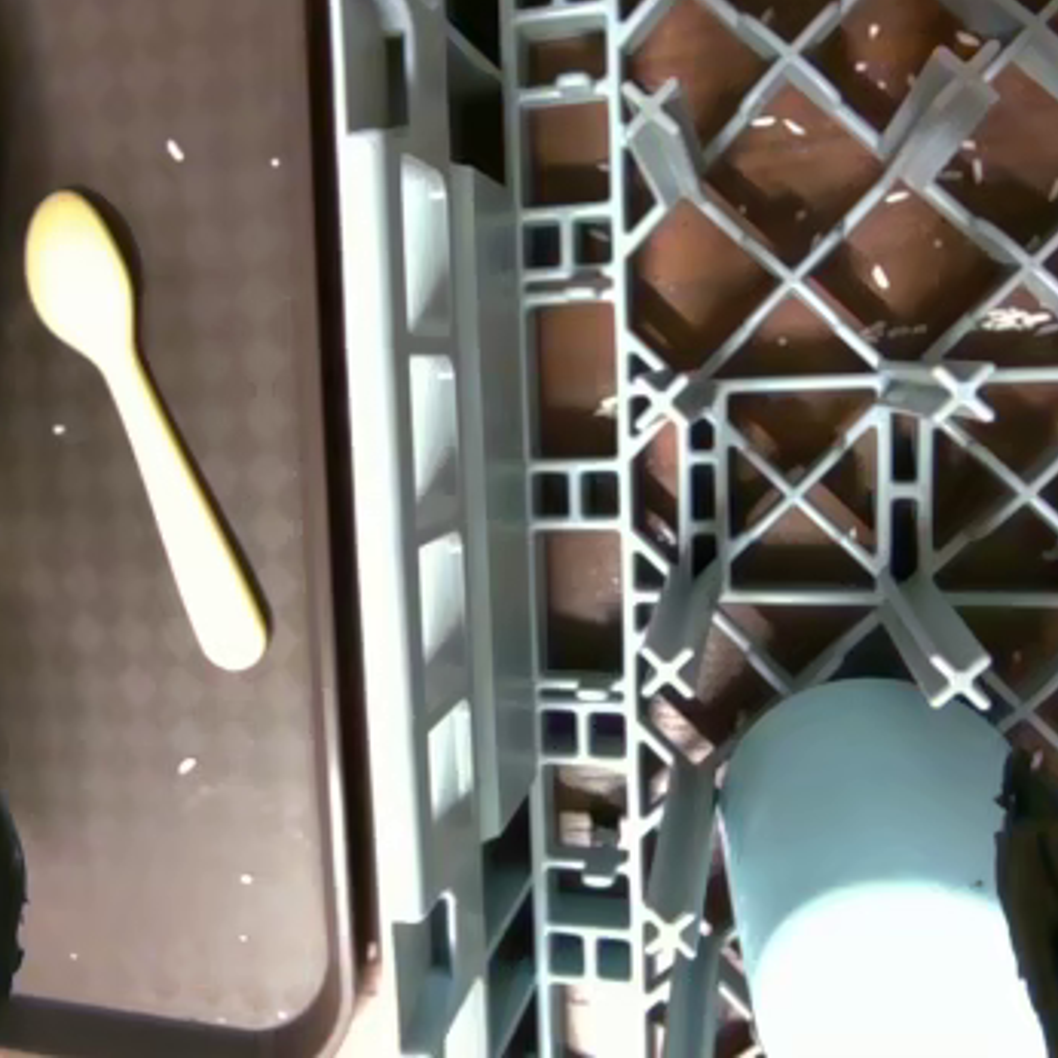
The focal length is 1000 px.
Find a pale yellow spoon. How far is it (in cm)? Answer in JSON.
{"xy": [81, 276], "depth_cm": 31.0}
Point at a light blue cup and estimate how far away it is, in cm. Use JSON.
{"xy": [860, 814], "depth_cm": 19.2}
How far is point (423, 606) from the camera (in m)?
0.20
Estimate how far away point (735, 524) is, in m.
0.26
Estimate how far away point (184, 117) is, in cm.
29.9
